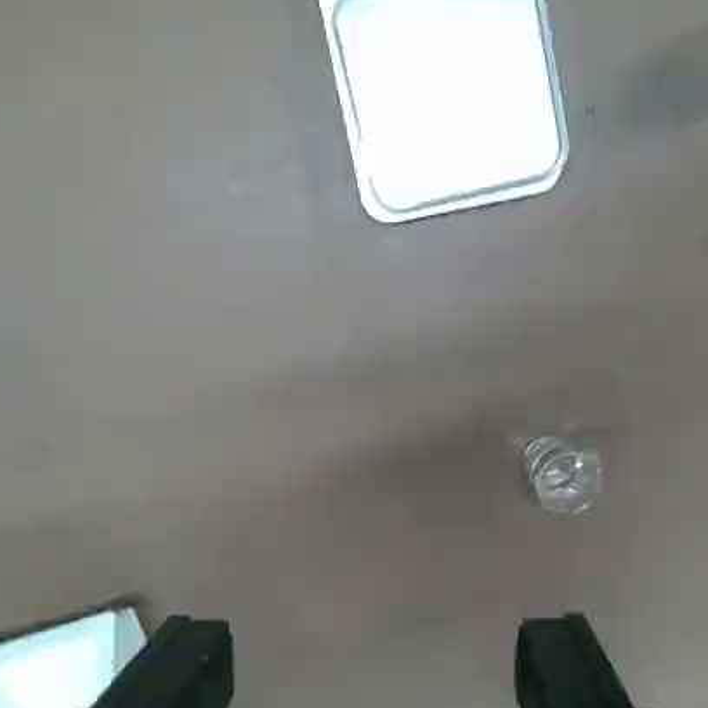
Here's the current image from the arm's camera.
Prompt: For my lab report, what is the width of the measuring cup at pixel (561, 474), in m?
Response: 0.066

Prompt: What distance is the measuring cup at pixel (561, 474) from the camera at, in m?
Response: 0.561

